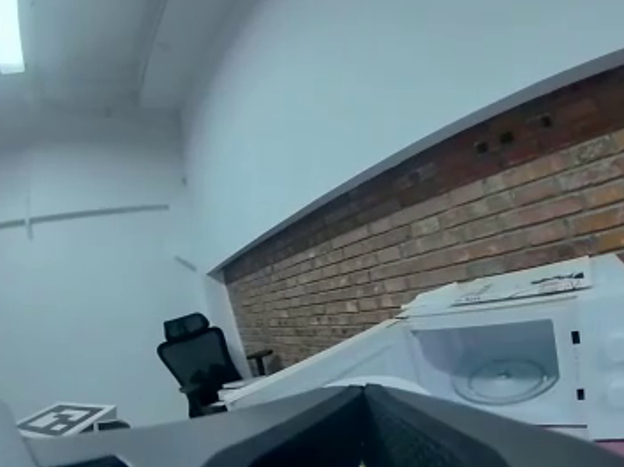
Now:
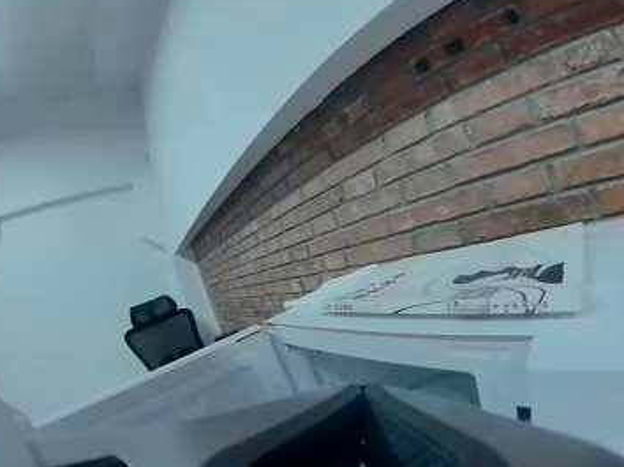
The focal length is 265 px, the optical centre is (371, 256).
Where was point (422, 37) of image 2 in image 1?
[483, 129]
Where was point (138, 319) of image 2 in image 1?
[171, 334]
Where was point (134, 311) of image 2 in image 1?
[168, 325]
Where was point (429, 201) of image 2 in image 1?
[482, 242]
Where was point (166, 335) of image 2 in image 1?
[197, 351]
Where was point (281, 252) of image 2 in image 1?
[338, 277]
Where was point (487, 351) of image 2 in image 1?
[558, 305]
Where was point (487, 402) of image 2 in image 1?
[558, 332]
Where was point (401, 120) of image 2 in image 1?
[463, 184]
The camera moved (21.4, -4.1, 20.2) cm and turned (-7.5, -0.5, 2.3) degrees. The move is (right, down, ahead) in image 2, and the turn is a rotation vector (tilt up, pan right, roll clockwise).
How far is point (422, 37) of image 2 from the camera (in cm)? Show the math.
Same point in image 1: (483, 129)
Lens distortion: too large to triangulate
Depth ~ 44.0 cm
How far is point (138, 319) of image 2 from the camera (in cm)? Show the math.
Same point in image 1: (171, 334)
Lens distortion: too large to triangulate
Depth ~ 144.7 cm
